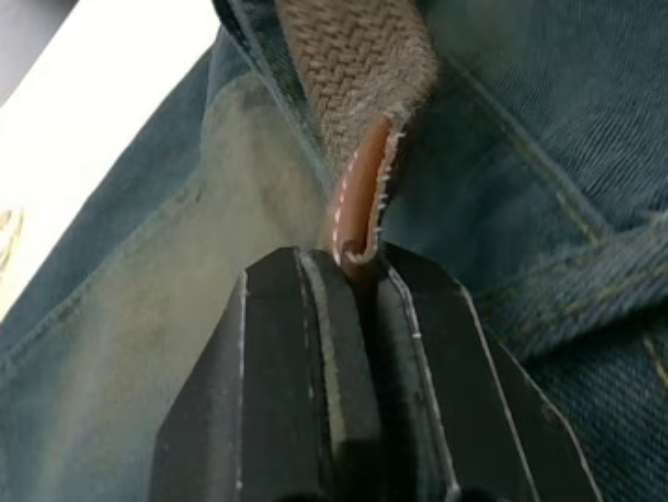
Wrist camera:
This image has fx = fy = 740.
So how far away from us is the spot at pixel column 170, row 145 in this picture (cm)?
approx. 24.3 centimeters
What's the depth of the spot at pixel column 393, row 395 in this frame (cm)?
approx. 6.9 centimeters
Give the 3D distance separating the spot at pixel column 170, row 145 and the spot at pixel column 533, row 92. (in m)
approx. 0.147 meters
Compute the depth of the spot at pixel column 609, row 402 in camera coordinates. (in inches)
approx. 3.5 inches
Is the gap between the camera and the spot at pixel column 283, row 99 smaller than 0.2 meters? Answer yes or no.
yes
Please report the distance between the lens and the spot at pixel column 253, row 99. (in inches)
approx. 7.7 inches
